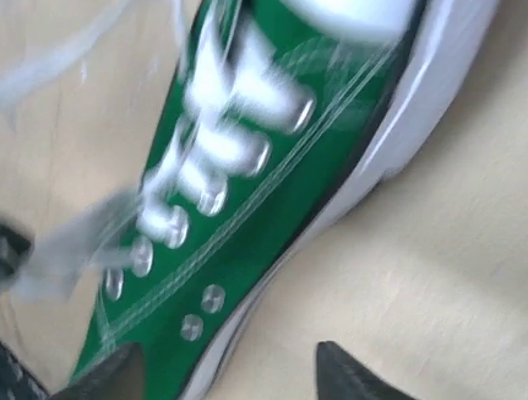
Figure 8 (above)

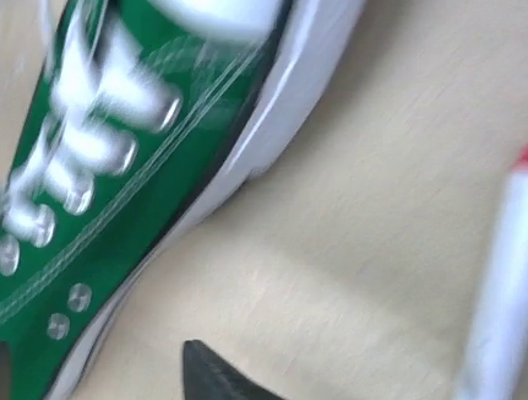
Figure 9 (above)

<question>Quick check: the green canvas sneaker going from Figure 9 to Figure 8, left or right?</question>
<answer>right</answer>
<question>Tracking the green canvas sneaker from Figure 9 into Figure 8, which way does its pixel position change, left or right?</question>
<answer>right</answer>
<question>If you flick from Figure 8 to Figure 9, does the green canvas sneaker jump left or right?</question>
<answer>left</answer>
